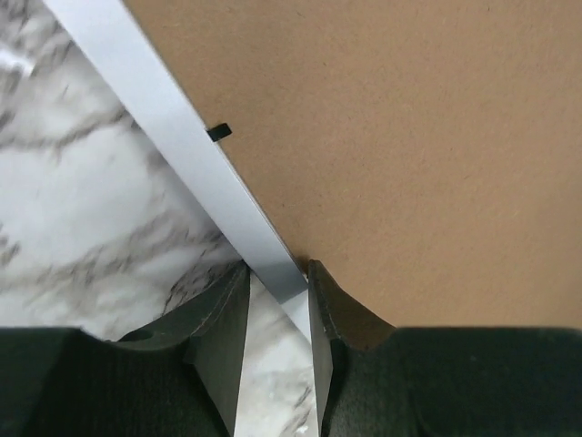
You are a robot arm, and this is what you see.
Q: Which sits further from the lens, the point at 222,332 or the point at 496,203?
A: the point at 496,203
Q: I want to know how far the point at 493,181 is from the camera. A rough figure will do.
A: 17 centimeters
Q: how far between the point at 94,189 and the point at 15,185
A rough figure will do.
A: 2 centimeters
Q: Measure the point at 67,183 to the point at 493,181, straight line. A rough figure will do.
A: 18 centimeters
Q: Tell me the distance from the camera to the point at 556,137. A rough figure will do.
A: 17 centimeters
Q: Depth estimate for the point at 15,185, please. A rough figure will do.
A: 11 centimeters
Q: I want to know how far the point at 496,203 is from the point at 222,332. A rough figure will do.
A: 15 centimeters
